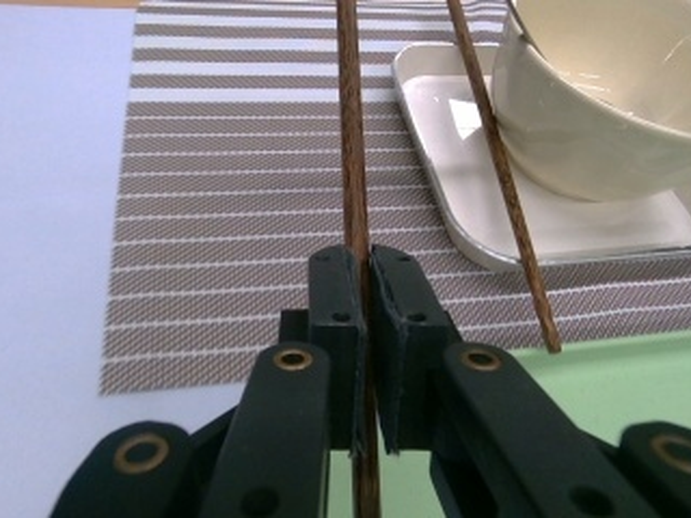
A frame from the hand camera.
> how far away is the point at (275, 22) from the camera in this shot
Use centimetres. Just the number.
29.1
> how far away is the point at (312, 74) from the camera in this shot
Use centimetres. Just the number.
26.8
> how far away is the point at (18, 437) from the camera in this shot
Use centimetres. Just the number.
14.4
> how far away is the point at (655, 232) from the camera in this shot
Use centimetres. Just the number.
24.2
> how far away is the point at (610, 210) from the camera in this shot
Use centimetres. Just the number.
24.4
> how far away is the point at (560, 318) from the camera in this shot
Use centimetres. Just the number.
20.6
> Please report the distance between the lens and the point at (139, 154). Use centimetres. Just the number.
21.6
